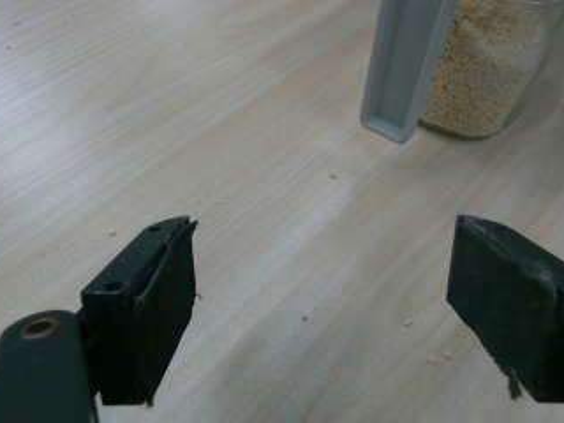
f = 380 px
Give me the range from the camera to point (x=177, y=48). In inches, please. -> About 9.2 in.
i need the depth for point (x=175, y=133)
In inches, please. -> About 7.5 in.
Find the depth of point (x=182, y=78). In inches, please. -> About 8.5 in.
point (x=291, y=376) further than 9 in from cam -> No.
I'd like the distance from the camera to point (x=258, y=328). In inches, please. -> About 5.2 in.
